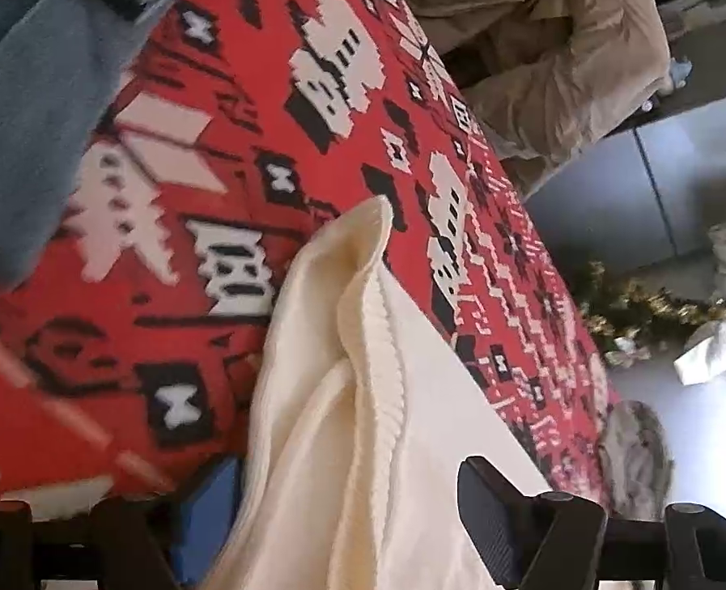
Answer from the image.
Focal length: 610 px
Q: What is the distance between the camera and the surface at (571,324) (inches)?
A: Approximately 24.2 inches
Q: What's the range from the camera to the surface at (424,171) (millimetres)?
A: Approximately 371 millimetres
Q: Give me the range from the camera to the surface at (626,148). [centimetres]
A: Approximately 158.1 centimetres
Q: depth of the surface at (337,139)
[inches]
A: Approximately 11.0 inches
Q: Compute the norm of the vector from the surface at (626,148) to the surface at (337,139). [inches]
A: Approximately 61.1 inches
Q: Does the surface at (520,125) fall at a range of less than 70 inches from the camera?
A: Yes
